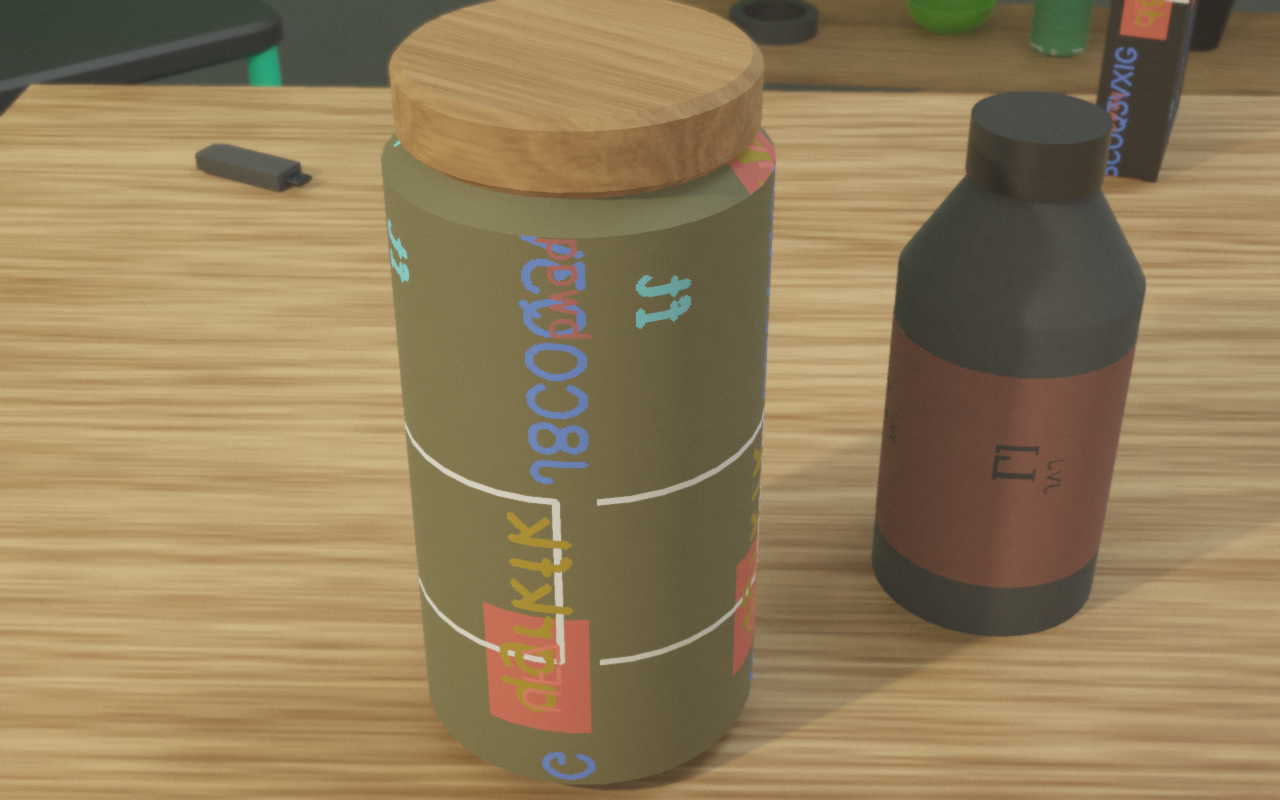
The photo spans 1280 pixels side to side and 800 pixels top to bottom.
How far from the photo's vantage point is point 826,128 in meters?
0.663

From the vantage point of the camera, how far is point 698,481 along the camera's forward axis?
315mm

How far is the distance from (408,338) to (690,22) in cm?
8.0

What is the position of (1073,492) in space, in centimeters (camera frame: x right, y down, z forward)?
(9.9, 2.1, 37.8)

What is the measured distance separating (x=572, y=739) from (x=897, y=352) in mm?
116

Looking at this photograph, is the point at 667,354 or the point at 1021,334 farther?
the point at 1021,334

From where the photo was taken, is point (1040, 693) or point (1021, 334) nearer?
point (1021, 334)

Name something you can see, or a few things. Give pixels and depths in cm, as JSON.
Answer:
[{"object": "jar", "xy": [583, 374], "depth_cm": 29.4}, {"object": "plug", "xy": [251, 167], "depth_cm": 61.2}]

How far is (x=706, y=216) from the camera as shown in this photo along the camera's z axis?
28.6 centimetres

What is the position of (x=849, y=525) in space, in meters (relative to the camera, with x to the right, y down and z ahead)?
(0.055, 0.033, 0.435)

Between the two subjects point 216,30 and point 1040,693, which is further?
point 216,30

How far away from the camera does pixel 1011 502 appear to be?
37.5 centimetres

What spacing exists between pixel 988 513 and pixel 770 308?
0.562ft

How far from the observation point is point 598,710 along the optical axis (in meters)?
0.336

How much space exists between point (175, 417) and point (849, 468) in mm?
195

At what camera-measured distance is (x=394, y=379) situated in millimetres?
498

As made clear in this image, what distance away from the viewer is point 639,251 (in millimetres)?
283

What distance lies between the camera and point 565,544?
313mm
